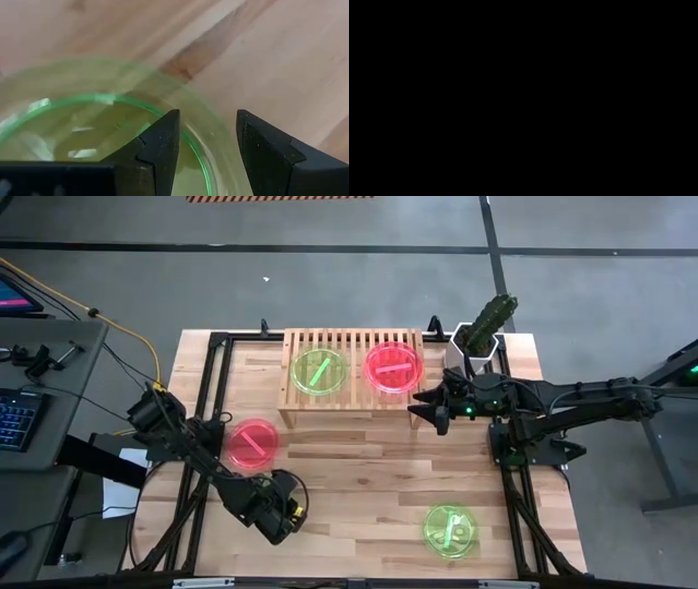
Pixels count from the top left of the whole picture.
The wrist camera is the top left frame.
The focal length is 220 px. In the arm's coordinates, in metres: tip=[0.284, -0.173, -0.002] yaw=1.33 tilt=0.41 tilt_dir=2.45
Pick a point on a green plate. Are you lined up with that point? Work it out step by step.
Green plate: pixel (76, 127)
Going straight down, the gripper lands at: (204, 115)
Offset right in the image ≈ -0.068 m
Offset up in the image ≈ -0.004 m
Image right, in the arm's axes = (cos(yaw), sin(yaw)) = (cos(1.33), sin(1.33)) = (0.238, 0.971)
Image up, in the arm's axes = (-sin(yaw), cos(yaw)) = (-0.971, 0.238)
Move = offset right × image right + offset up × image up = -0.068 × (0.238, 0.971) + (-0.004) × (-0.971, 0.238) = (-0.012, -0.067) m
Target = tip + move = (0.284, -0.173) + (-0.012, -0.067) = (0.272, -0.240) m
Length of the move = √((-0.012)² + (-0.067)²) = 0.068 m
Lined up (within 0.02 m)? 0.068 ≥ 0.02, so no
